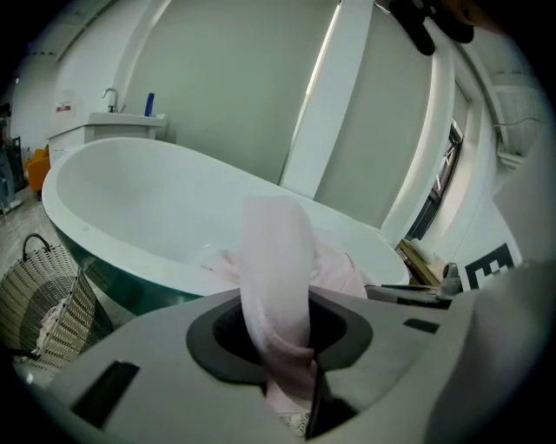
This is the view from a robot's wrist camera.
Question: How much farther off is the spot at pixel (272, 166) than the spot at pixel (166, 164)?
Answer: approx. 32.0 cm

Question: Depth estimate for the spot at pixel (314, 197), please.
Answer: approx. 93.9 cm

Question: Could you tell me how far apart the spot at pixel (227, 114) and the spot at pixel (272, 166) really are?
Answer: approx. 45.6 cm

Question: For this image, is the spot at pixel (227, 114) less than 40 cm away from the camera? Yes or no?
Answer: no

Question: closest to cam between the spot at pixel (394, 256) and the spot at pixel (229, 120)?
Answer: the spot at pixel (394, 256)

Question: Find the depth of the spot at pixel (209, 124).
Answer: approx. 69.1 cm

Question: If you measured straight from the spot at pixel (394, 256) to the spot at pixel (166, 164) with a ruler, what would you get?
Answer: approx. 123.8 cm

